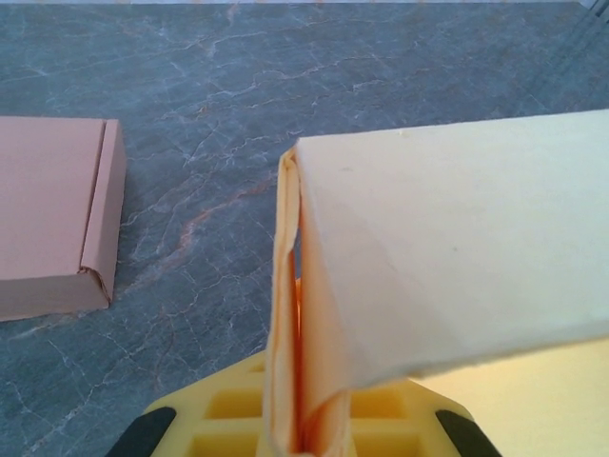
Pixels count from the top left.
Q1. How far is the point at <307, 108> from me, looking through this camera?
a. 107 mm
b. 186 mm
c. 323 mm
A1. c. 323 mm

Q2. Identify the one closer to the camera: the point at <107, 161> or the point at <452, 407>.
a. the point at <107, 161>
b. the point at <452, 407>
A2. b. the point at <452, 407>

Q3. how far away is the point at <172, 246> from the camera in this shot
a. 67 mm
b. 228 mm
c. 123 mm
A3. b. 228 mm

